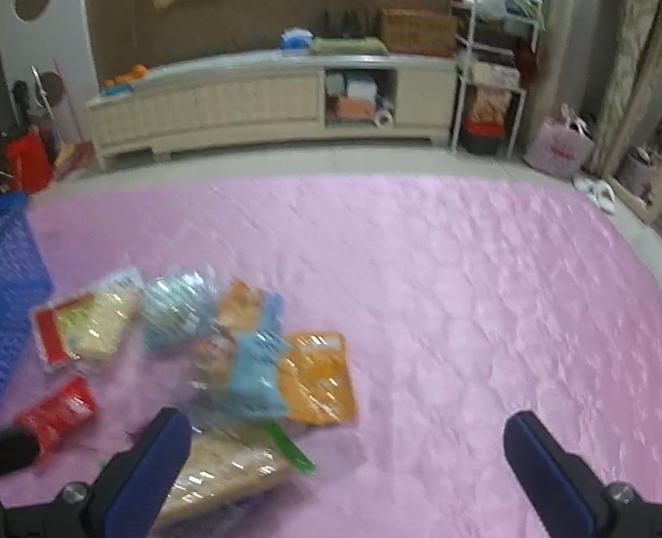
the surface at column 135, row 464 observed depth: 7.1 centimeters
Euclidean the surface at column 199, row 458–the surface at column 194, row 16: 177.5 centimeters
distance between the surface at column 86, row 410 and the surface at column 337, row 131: 141.7 centimeters
